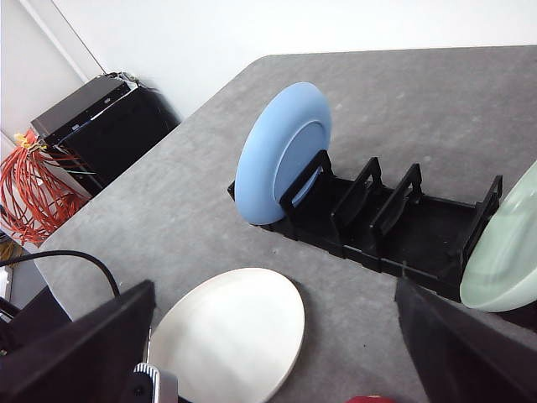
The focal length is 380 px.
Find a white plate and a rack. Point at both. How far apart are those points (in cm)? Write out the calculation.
White plate: at (230, 339), depth: about 46.1 cm
Rack: at (399, 231), depth: about 46.4 cm
Offset in the image plane: about 24.4 cm
Depth offset = 46.4 - 46.1 = 0.3 cm
Distance = sqrt(offset in the image plane^2 + depth offset^2) = sqrt(24.4^2 + 0.3^2) = 24.4 cm
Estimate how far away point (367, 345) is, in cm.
39.2
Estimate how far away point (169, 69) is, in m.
1.523
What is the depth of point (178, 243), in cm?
63.8
